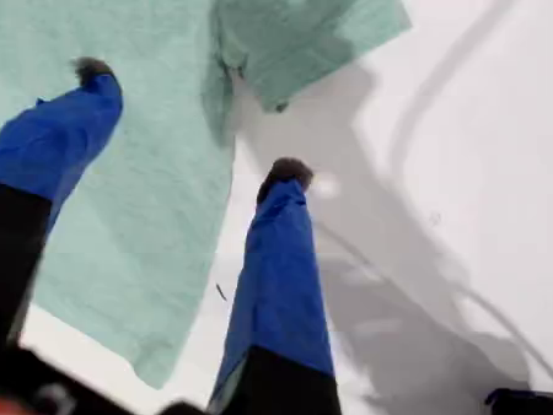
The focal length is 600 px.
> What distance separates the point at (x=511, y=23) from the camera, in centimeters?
25.0 centimeters
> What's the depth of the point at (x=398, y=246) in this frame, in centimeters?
29.5 centimeters
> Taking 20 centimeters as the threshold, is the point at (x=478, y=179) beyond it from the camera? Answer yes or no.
yes
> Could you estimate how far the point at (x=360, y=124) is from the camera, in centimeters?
28.4 centimeters
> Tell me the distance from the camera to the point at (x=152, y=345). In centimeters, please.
37.4 centimeters
